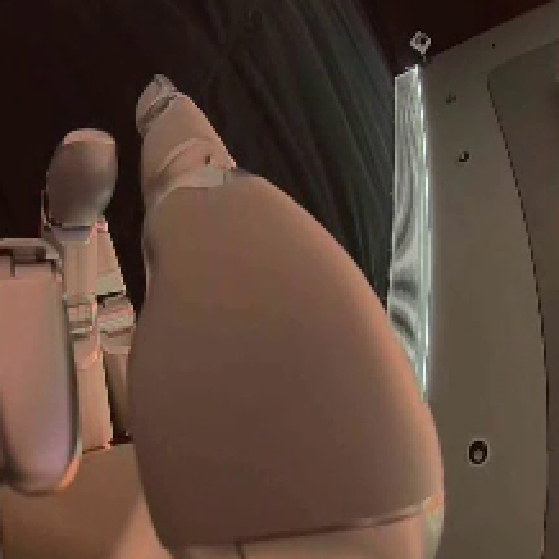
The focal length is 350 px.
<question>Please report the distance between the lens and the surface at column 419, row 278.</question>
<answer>It's about 1.726 m away.</answer>
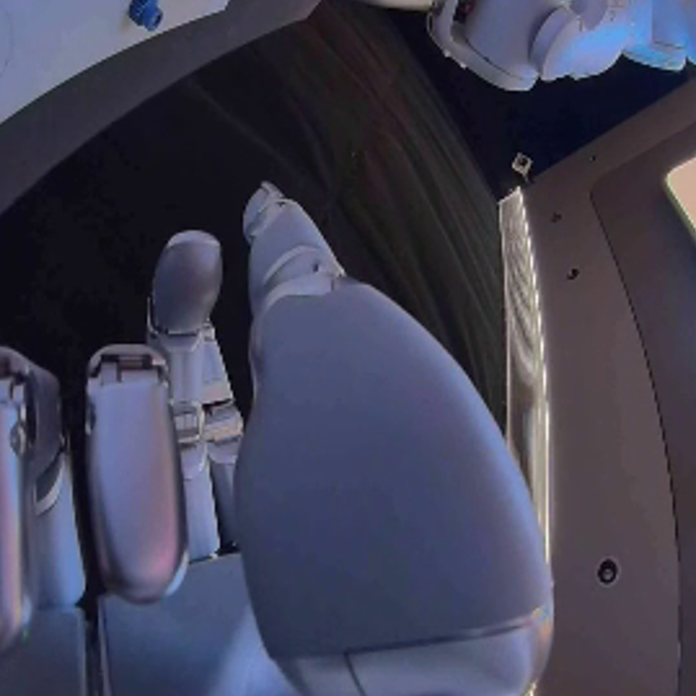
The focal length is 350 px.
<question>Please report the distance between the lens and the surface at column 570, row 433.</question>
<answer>It's about 1.443 m away.</answer>
